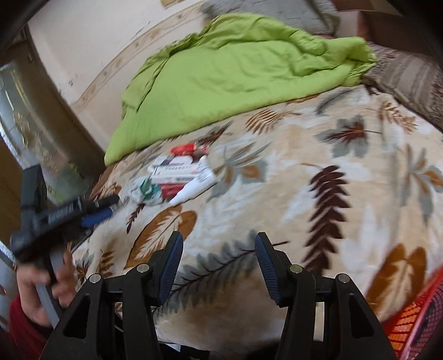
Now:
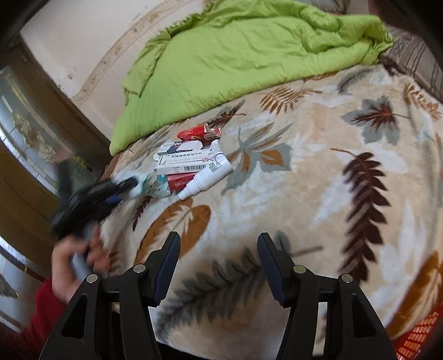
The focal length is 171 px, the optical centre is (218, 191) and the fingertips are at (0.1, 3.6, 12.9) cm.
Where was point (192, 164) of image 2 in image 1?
[183, 176]
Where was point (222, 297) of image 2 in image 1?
[205, 284]
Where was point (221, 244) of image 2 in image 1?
[204, 241]
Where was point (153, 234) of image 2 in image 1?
[146, 235]
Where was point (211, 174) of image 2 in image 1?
[198, 185]
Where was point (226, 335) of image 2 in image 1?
[208, 319]
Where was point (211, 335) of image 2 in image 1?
[194, 320]
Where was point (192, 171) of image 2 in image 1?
[182, 182]
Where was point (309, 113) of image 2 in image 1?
[285, 133]
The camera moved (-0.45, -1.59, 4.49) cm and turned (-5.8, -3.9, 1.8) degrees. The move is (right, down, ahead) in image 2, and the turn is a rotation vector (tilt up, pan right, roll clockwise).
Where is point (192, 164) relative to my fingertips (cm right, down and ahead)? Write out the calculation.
Same point in image 1: (183, 176)
Lens distortion: small
With the camera's turn undone = (183, 176) rotated by (5.8, 3.9, -1.8) degrees = (194, 160)
Parallax in y = 160 − 164 = -4 px, too small to triangulate
Estimated depth ≈ 28.3 cm
Right of the camera = (x − centre x) × depth / focal length = (192 − 218) × 28.3 / 171 = -4.3 cm
Down from the camera = (y − centre y) × depth / focal length = (164 − 191) × 28.3 / 171 = -4.5 cm
From the fingertips = (right, down, depth) − fingertips = (-4.3, -4.5, 28.3) − (0.1, 3.6, 12.9) = (-4.4, -8.1, 15.4) cm
If I closed now, would that point be between the fingertips? no
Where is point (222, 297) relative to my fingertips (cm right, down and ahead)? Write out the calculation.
Same point in image 1: (205, 284)
Lens distortion: too large to triangulate
Estimated depth ≈ 15.6 cm
Right of the camera ≈ 0.4 cm
Down from the camera ≈ 11.2 cm
From the fingertips = (right, down, depth) − fingertips = (0.4, 11.2, 15.6) − (0.1, 3.6, 12.9) = (0.3, 7.6, 2.7) cm
If I closed now, would that point be between the fingertips? no
